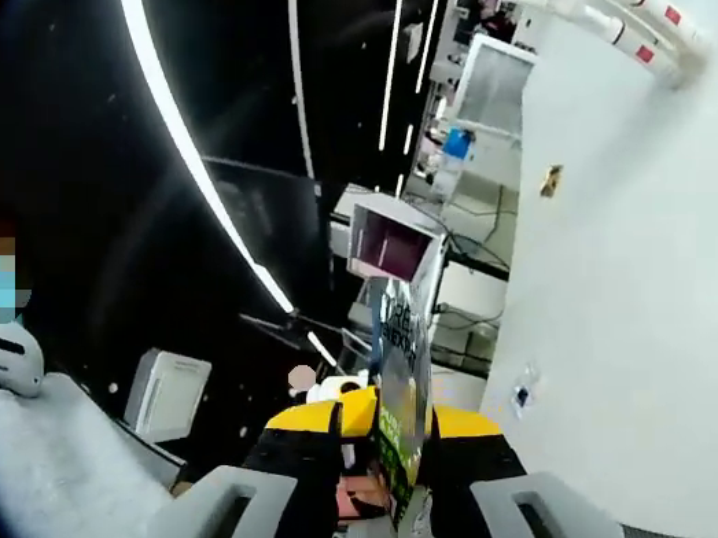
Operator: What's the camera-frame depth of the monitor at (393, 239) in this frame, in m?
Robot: ~0.755 meters.
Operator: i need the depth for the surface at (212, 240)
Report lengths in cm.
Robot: ~261.9 centimeters.
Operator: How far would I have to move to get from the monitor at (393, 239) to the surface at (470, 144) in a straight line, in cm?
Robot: ~229.4 centimeters.
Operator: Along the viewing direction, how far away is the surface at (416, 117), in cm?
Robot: ~511.7 centimeters.
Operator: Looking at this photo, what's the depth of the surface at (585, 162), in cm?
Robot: ~28.9 centimeters.
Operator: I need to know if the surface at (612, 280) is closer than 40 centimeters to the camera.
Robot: Yes.
